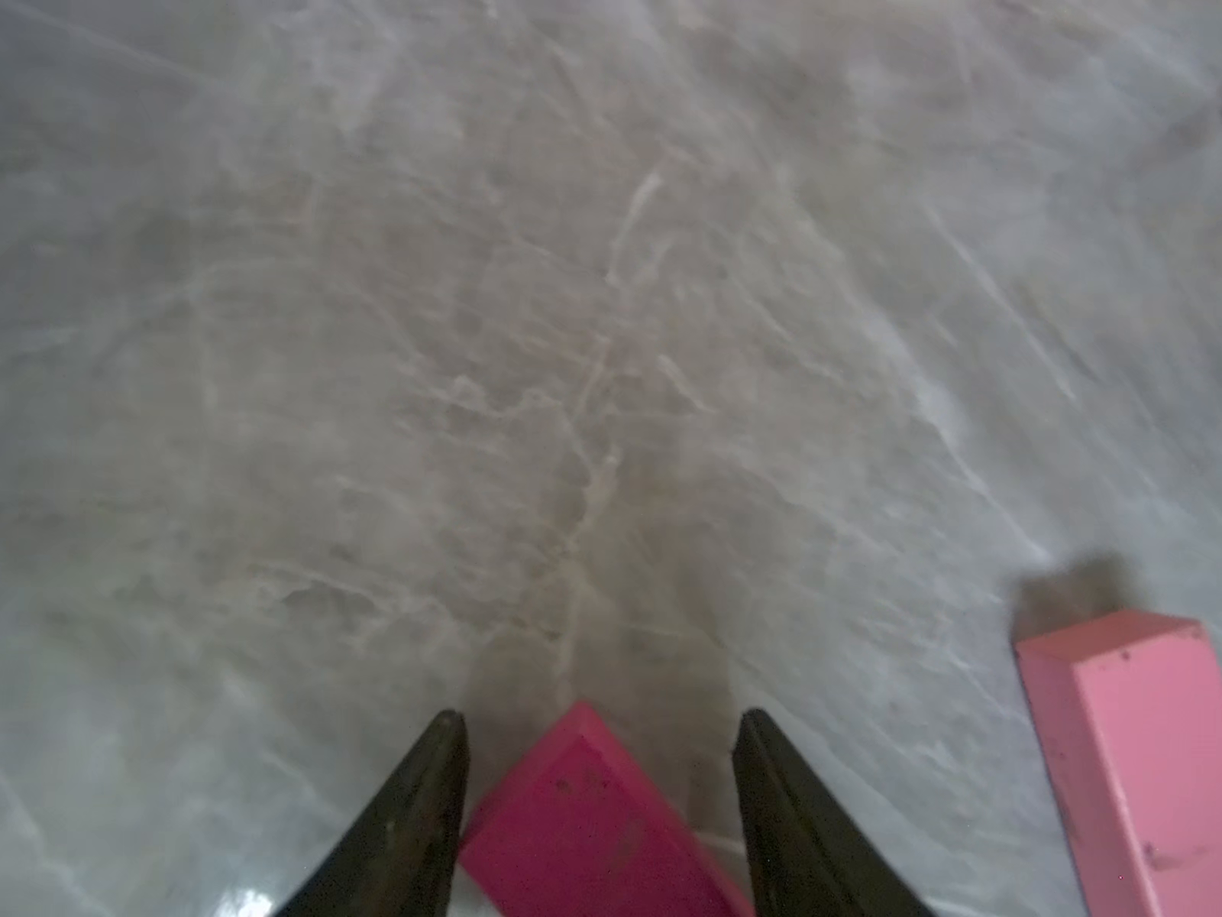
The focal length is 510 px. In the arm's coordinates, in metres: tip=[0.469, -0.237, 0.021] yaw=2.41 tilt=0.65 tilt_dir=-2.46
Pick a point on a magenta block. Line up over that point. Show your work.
Magenta block: pixel (579, 825)
Going straight down, the gripper lands at: (602, 743)
Gap right in the picture ≈ -0.005 m
Gap up in the picture ≈ -0.008 m
Picture right, in the arm's axes = (cos(yaw), sin(yaw)) = (cos(2.41), sin(2.41)) = (-0.744, 0.668)
Picture up, in the arm's axes = (-sin(yaw), cos(yaw)) = (-0.668, -0.744)
Move = gap right × picture right + gap up × picture up = -0.005 × (-0.744, 0.668) + (-0.008) × (-0.668, -0.744) = (0.009, 0.003) m
Target = tip + move = (0.469, -0.237) + (0.009, 0.003) = (0.478, -0.234) m
Distance to move = √(0.009² + 0.003²) = 0.009 m
Lined up to begin with (within 0.02 m)? 0.009 < 0.02, so yes
